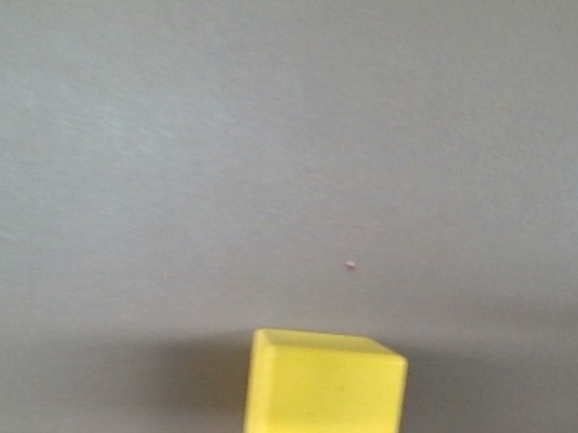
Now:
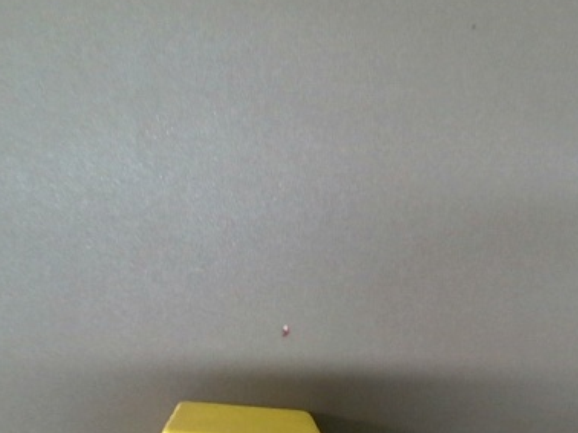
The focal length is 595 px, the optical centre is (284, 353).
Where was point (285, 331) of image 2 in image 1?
[349, 266]
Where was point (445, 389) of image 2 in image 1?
[485, 314]
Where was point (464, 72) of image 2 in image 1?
[510, 29]
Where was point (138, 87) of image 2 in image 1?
[222, 36]
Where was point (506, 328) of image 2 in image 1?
[539, 260]
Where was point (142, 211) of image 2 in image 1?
[224, 151]
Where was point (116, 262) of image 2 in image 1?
[200, 197]
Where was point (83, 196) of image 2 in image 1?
[171, 136]
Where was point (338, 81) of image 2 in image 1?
[400, 35]
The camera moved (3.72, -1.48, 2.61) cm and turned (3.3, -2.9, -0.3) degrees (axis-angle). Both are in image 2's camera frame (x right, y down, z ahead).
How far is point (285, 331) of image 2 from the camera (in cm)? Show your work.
Match in image 1: (349, 266)
Lens distortion: small
Without the rotation = (349, 266) rotated by (-3.3, 2.9, 0.3) degrees = (380, 301)
Disparity in x = 380 - 285 = 95 px
Pixels from centre = 380 - 284 = 96 px
Depth = (focal length × move right - pixels from centre × move ahead) / disparity = (595 × 3.72 - 96 × 2.61) / 95 = (2213.4 - 250.56) / 95 = 1962.84 / 95 = 20.7 cm
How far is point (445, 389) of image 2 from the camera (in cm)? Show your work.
Match in image 1: (485, 314)
Lens distortion: small
Without the rotation = (485, 314) rotated by (-3.3, 2.9, 0.3) degrees = (519, 349)
Disparity in x = 519 - 445 = 74 px
Pixels from centre = 519 - 284 = 235 px
Depth = (focal length × move right - pixels from centre × move ahead) / disparity = (595 × 3.72 - 235 × 2.61) / 74 = (2213.4 - 613.35) / 74 = 1600.05 / 74 = 21.6 cm
